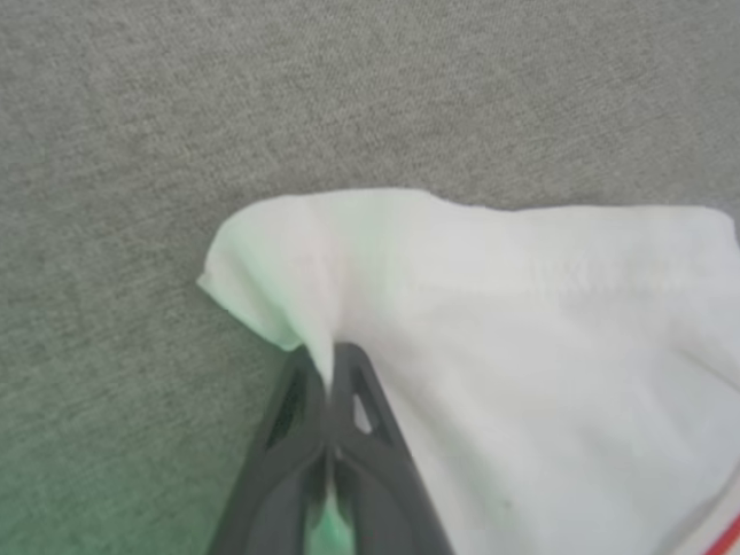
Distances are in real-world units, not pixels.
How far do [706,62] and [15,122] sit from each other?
0.645 ft

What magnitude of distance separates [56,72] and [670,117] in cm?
16.3

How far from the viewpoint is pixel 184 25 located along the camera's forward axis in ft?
0.393

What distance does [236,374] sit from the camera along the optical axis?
0.109m

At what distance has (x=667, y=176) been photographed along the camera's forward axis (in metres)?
0.162

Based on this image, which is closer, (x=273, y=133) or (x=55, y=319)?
(x=55, y=319)

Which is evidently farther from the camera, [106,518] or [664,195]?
[664,195]

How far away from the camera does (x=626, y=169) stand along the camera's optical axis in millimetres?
158

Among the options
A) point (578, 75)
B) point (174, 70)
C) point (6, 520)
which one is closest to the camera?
point (6, 520)

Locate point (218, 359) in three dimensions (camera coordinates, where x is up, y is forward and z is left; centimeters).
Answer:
(-1.6, 10.8, 2.9)

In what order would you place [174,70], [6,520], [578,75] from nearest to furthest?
[6,520] → [174,70] → [578,75]

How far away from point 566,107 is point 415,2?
0.049m

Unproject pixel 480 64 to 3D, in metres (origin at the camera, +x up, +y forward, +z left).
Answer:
(0.056, 0.148, -0.029)

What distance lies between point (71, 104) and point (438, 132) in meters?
0.083

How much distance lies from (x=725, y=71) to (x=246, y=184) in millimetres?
163

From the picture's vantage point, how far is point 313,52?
13.2 centimetres

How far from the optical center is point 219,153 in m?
0.118

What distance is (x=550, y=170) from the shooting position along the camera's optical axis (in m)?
0.149

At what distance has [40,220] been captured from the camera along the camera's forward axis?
0.337ft

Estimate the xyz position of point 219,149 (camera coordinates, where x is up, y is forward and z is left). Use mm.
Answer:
(28, 119, 32)

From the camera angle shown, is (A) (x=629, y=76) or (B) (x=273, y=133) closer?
(B) (x=273, y=133)

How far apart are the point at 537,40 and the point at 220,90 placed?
0.296ft

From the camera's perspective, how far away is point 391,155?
0.436 feet
